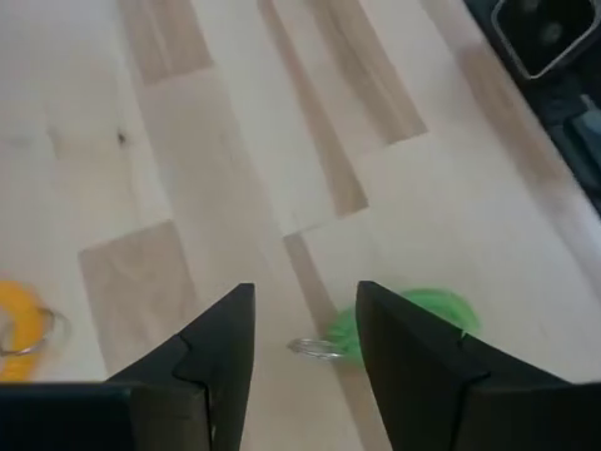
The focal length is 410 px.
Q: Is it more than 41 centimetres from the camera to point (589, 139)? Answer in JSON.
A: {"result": false}
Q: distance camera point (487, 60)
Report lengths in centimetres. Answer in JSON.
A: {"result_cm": 22.0}
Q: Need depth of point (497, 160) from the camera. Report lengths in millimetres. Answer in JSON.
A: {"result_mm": 203}
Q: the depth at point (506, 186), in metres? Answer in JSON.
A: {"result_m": 0.199}
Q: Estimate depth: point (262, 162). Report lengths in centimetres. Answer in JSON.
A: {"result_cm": 19.6}
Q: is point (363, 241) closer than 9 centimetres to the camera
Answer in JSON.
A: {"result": false}
